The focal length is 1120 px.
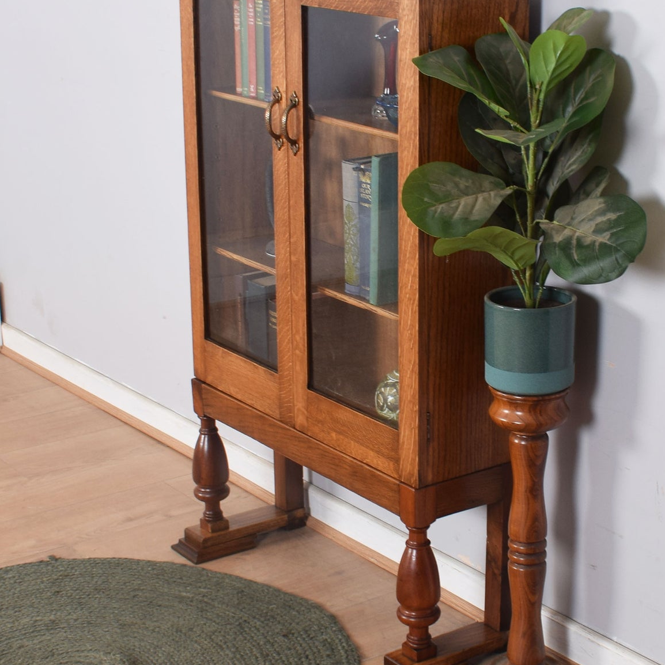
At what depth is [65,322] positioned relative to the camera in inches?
147

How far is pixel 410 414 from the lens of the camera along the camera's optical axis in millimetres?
1903

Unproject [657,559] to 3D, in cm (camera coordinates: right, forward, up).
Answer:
(56, 193, -39)

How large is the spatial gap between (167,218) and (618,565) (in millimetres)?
1618

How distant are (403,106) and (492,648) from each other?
1076 millimetres

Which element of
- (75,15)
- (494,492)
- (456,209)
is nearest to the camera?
(456,209)

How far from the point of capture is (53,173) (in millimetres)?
3610

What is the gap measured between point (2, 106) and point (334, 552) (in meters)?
2.09

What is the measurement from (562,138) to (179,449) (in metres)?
1.76

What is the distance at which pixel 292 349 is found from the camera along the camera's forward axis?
2175 millimetres

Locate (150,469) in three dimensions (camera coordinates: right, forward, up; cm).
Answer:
(-50, 309, -37)

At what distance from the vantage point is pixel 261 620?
7.62 ft

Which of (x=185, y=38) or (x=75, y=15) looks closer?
(x=185, y=38)

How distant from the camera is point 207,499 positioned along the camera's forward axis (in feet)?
8.56

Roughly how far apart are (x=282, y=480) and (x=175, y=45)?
1149 mm

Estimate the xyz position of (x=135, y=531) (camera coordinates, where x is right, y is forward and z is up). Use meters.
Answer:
(-0.48, 2.73, -0.48)

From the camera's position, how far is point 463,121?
5.89 feet

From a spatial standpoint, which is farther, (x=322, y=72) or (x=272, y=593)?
(x=272, y=593)

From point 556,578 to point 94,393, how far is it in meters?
1.89

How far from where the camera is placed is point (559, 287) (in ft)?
6.53

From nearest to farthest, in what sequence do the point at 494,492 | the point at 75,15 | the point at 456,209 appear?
the point at 456,209
the point at 494,492
the point at 75,15

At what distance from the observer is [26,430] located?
335 cm
